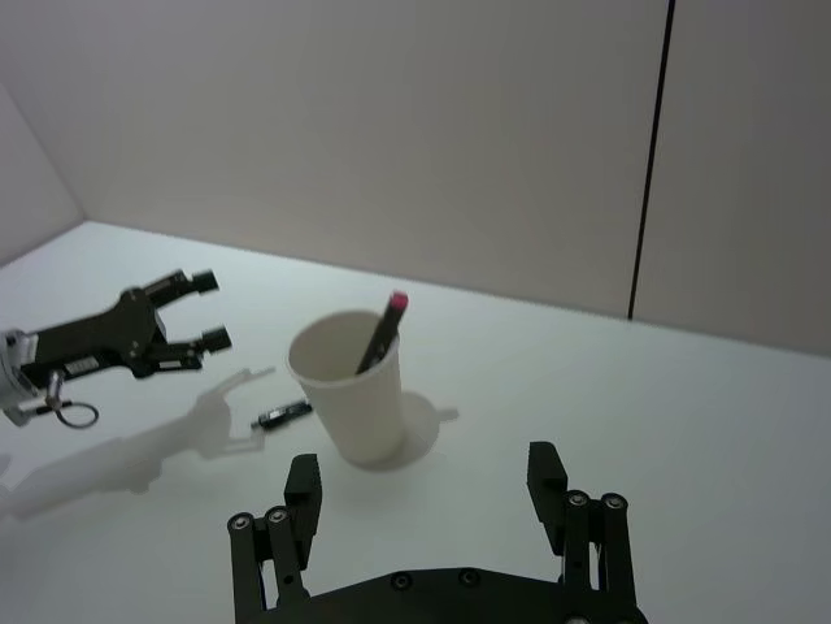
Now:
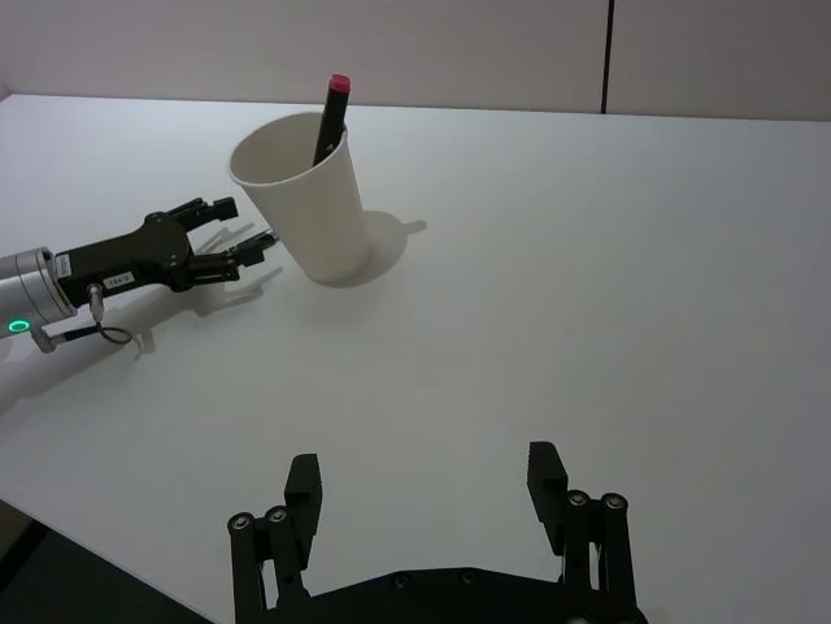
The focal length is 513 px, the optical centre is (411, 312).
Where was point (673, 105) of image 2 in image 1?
[696, 323]
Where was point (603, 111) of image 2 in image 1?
[630, 316]
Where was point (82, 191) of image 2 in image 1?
hidden
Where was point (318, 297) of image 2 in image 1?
[349, 477]
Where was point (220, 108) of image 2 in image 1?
[275, 263]
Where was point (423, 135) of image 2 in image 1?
[461, 318]
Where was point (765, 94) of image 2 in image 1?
[782, 328]
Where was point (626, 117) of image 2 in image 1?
[652, 327]
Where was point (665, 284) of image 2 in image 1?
[691, 513]
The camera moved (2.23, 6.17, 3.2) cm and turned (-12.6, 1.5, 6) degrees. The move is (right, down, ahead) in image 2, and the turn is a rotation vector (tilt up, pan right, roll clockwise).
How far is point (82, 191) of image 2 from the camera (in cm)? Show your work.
Same point in image 1: hidden, so can't triangulate
Depth by eye ≈ 62.0 cm
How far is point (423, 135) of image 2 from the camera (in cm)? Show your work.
Same point in image 1: (461, 318)
Lens distortion: small
With the camera's turn undone = (461, 318) rotated by (12.6, -1.5, -6) degrees = (443, 199)
Disparity in y = 199 - 135 = 64 px
Pixels from centre = 199 - 312 = -113 px
Depth = (focal length · move down - pixels from centre · move ahead) / disparity = (513 · 6.17 - (-113) · 3.2) / 64 = (3165.21 - (-361.6)) / 64 = 3526.81 / 64 = 55.1 cm
